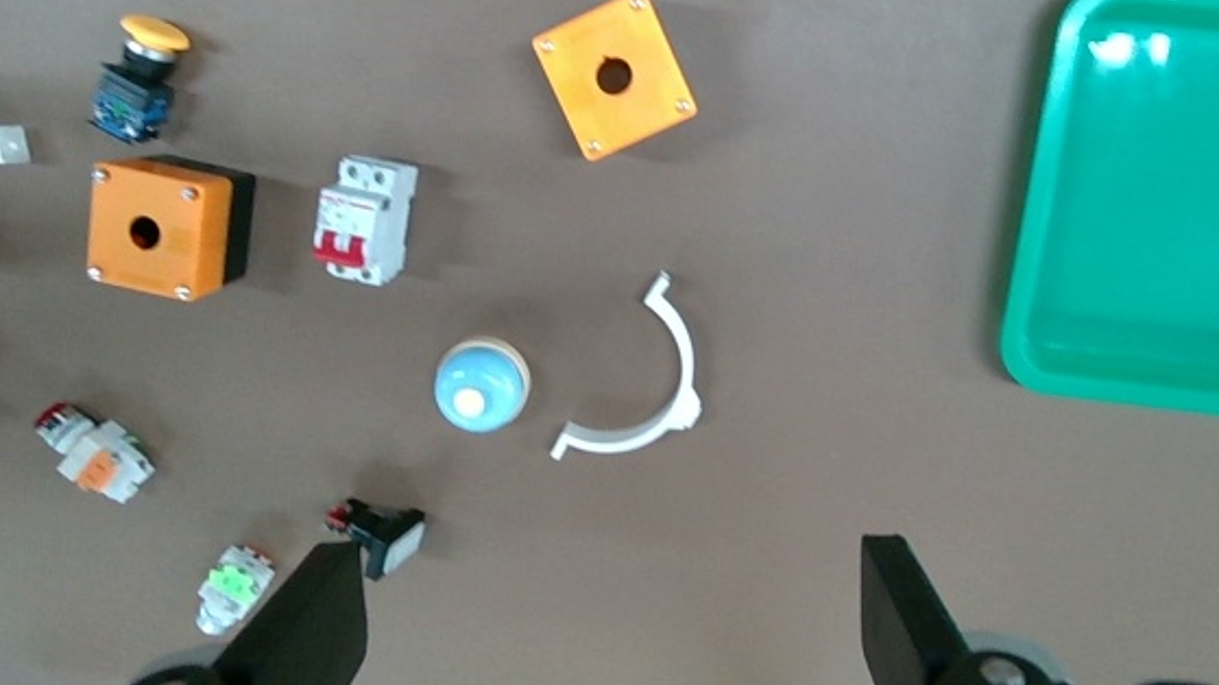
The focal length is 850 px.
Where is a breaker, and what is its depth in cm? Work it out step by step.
Location: (365, 210)
Edge pixels: (354, 280), (372, 159)
Apparent span = √((372 − 354)² + (280 − 159)²) = 122 px
True span ≈ 7.7 cm
Depth = focal length × true span ÷ apparent span = 850 × 7.7 ÷ 122 = 53.6 cm
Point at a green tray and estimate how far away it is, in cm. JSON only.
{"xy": [1189, 265], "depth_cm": 55.1}
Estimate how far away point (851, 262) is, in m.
0.567
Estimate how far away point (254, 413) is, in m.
0.620
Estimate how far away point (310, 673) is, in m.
0.126
